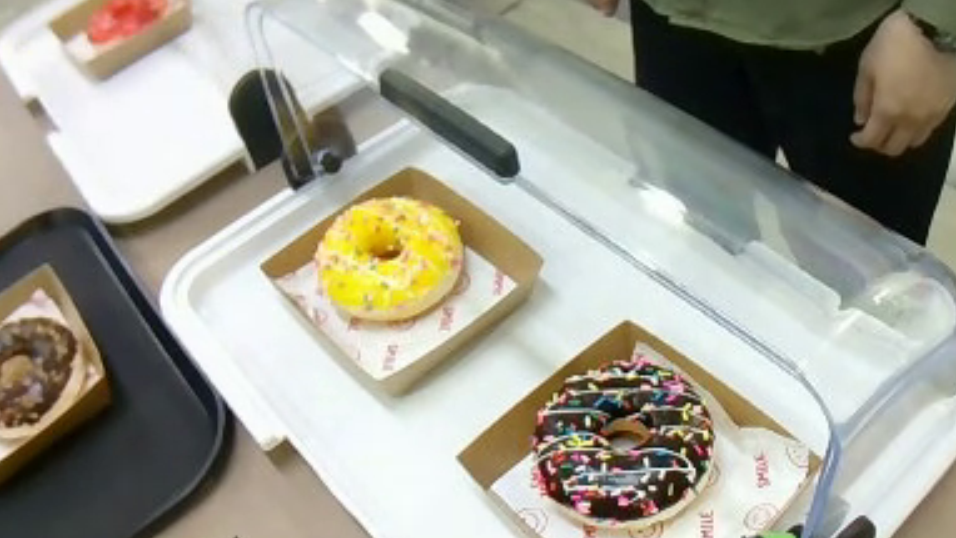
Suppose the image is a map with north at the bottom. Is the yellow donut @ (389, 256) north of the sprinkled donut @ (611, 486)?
no

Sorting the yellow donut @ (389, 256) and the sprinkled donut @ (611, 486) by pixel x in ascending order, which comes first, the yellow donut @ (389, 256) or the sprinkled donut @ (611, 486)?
the yellow donut

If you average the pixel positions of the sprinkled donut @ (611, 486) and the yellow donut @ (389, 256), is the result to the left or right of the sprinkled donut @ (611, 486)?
left

